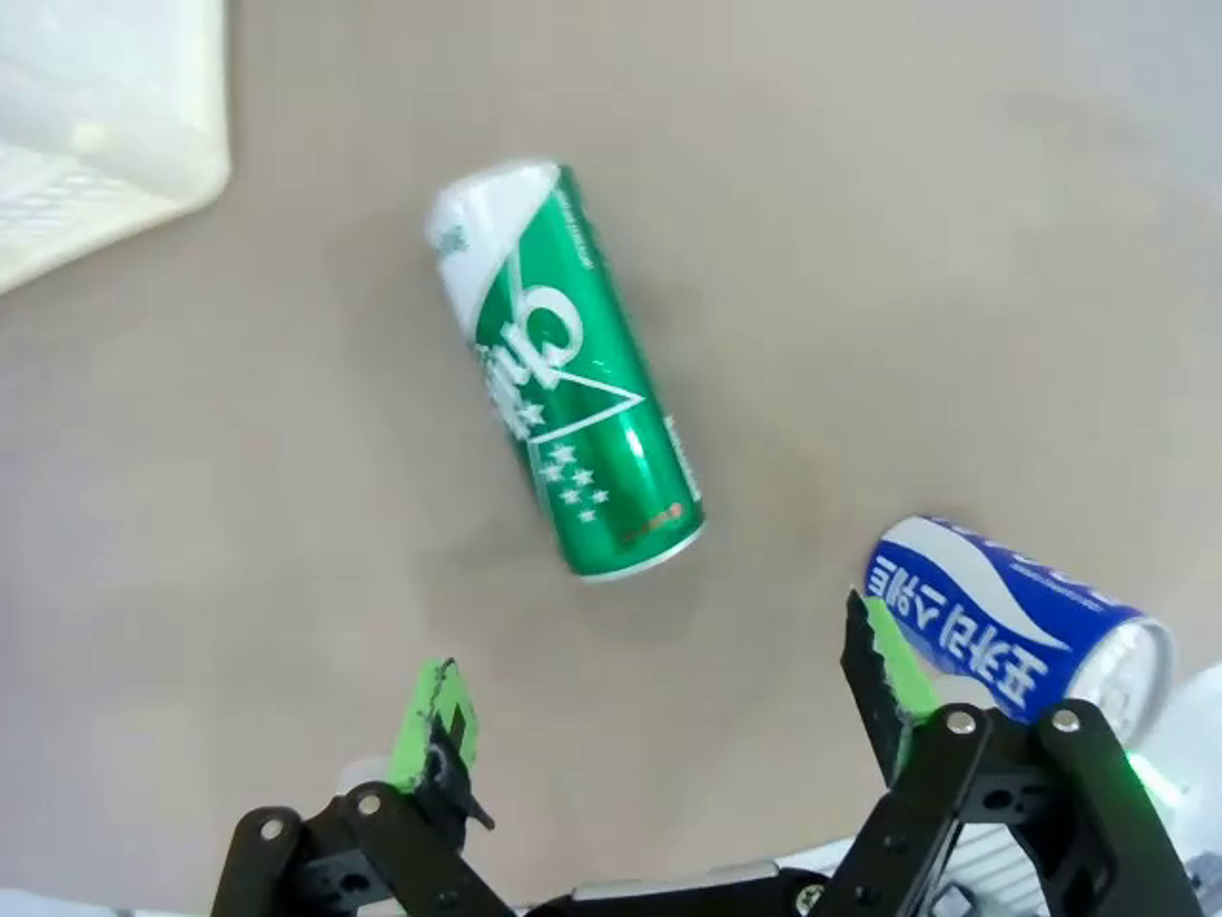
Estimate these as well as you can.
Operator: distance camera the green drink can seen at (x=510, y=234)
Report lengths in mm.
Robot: about 198 mm
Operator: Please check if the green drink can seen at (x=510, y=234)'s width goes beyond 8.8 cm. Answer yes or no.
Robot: no
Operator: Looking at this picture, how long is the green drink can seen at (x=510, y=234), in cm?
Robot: about 13.3 cm
